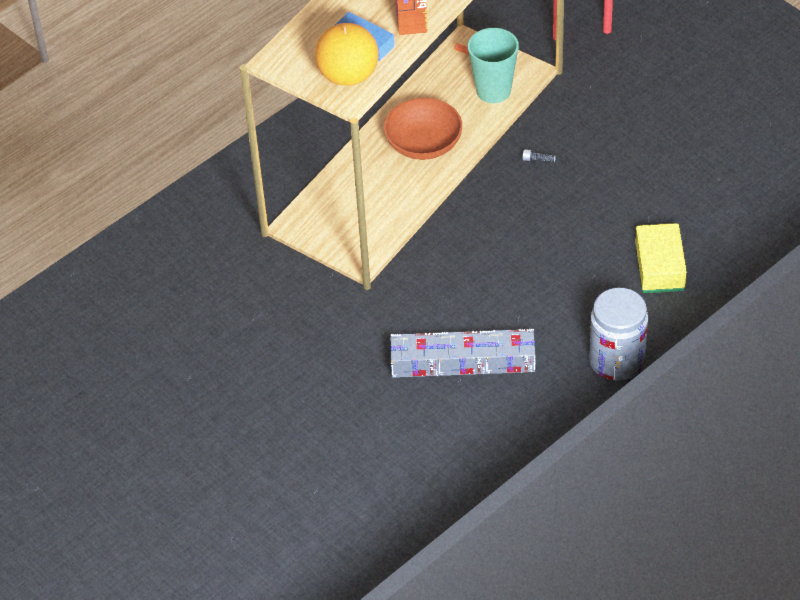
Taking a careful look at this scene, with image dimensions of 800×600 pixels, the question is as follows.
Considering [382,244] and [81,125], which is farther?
[81,125]

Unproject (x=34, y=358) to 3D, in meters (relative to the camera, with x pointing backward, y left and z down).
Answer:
(-3.056, 0.485, 0.078)

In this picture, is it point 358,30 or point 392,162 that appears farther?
point 392,162

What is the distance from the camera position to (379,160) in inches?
127.88

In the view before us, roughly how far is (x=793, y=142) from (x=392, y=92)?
0.579 m

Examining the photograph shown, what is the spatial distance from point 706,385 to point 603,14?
0.808 m

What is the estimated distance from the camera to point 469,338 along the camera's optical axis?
3003 millimetres

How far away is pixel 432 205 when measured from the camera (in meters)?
3.190

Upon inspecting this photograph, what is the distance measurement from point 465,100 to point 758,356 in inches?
26.06

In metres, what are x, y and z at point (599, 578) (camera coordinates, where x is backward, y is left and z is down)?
(-2.937, -0.255, 0.356)

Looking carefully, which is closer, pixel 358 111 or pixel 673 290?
pixel 358 111

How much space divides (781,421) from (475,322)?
0.430m

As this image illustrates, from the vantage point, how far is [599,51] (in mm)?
3379

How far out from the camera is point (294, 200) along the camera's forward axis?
10.519ft

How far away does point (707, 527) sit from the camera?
3108 millimetres

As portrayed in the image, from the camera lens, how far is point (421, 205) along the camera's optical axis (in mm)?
3191

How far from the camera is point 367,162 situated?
324.7 cm
